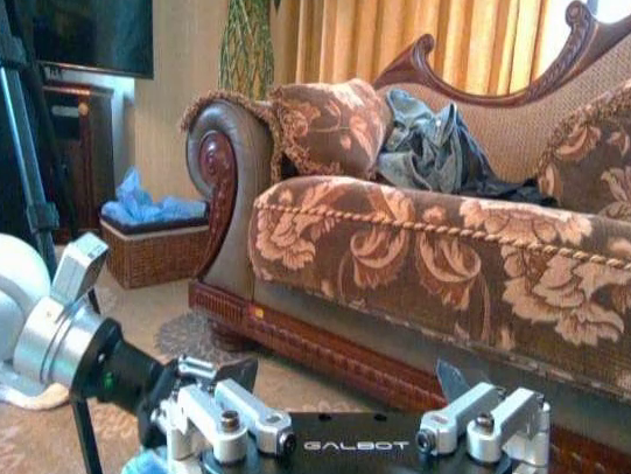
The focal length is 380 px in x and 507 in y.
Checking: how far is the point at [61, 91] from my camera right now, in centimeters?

223cm

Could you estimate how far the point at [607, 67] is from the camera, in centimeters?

134cm

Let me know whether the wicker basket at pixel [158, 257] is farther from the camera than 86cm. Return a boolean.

True

